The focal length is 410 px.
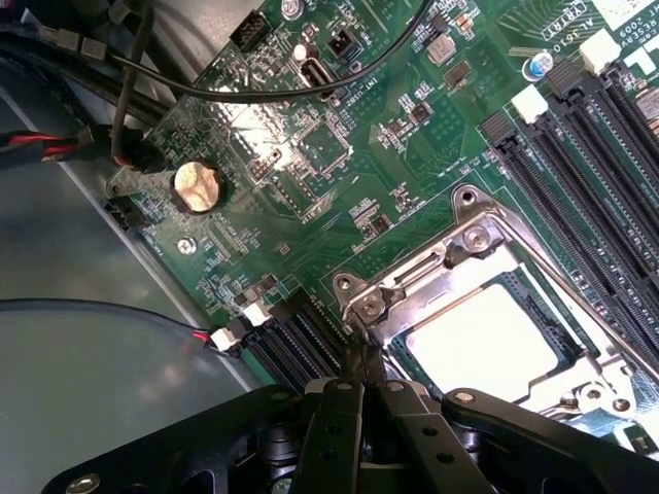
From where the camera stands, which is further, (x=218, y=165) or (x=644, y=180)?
(x=218, y=165)

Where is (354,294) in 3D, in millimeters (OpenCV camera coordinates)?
(10, 17, 159)

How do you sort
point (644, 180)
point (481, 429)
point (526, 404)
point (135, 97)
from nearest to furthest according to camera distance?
point (481, 429) → point (644, 180) → point (526, 404) → point (135, 97)

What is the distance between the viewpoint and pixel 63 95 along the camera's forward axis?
7.30 inches

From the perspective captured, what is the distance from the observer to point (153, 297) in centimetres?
17.2

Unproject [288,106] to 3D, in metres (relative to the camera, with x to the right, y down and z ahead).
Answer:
(-0.015, -0.053, 0.149)

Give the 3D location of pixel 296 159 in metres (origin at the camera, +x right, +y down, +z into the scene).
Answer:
(-0.012, -0.035, 0.154)

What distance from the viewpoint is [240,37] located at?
0.468 feet

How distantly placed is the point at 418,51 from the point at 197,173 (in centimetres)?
9.3

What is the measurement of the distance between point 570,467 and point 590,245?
81 millimetres

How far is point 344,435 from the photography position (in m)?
0.085

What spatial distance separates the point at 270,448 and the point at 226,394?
3.07 inches

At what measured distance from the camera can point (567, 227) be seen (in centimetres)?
13.3

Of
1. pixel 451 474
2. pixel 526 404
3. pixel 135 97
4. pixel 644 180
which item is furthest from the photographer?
pixel 135 97

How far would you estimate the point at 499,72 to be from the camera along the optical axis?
5.05 inches

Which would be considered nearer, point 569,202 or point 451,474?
point 451,474

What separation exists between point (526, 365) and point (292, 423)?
0.091 m

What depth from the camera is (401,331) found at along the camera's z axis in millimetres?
154

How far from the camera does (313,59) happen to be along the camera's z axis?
12.8 cm

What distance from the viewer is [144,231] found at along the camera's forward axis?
0.181m

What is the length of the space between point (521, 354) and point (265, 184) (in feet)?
0.376

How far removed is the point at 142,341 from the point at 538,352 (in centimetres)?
14.6
